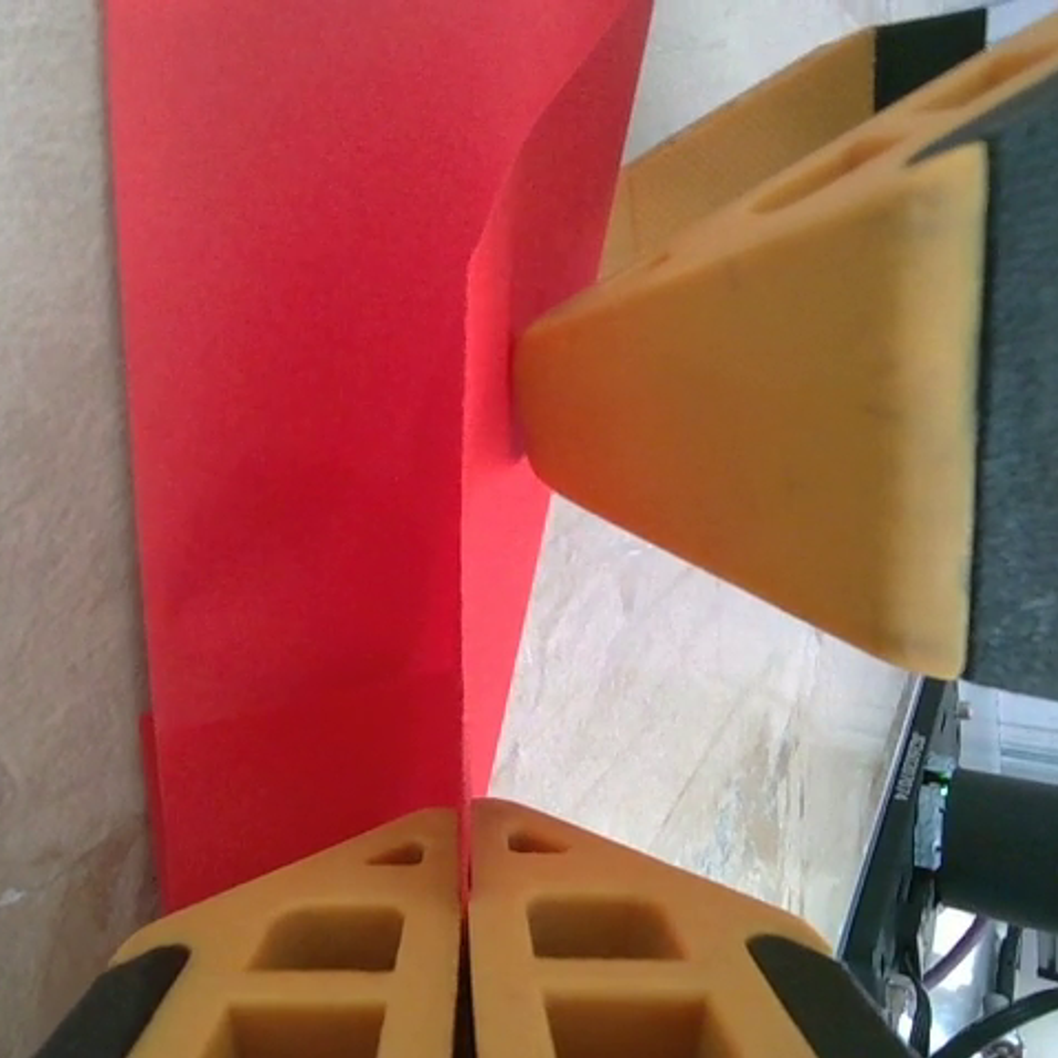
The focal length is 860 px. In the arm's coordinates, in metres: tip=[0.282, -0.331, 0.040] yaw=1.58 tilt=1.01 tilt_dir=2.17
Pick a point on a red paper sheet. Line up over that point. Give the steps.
Red paper sheet: at (361, 188)
Going straight down, the gripper lands at: (337, 807)
Gap right in the image ≈ 0.001 m
Gap up in the image ≈ 0.077 m
Image right, in the arm's axes = (cos(yaw), sin(yaw)) = (cos(1.58), sin(1.58)) = (-0.009, 1.000)
Image up, in the arm's axes = (-sin(yaw), cos(yaw)) = (-1.000, -0.009)
Move = gap right · image right + gap up · image up = 0.001 · (-0.009, 1.000) + 0.077 · (-1.000, -0.009) = (-0.077, 0.000) m
Goal = tip + move = (0.282, -0.331) + (-0.077, 0.000) = (0.205, -0.331) m
Distance to move = √((-0.077)² + 0.000²) = 0.077 m
Lined up already (within 0.02 m)? 0.077 ≥ 0.02, so no
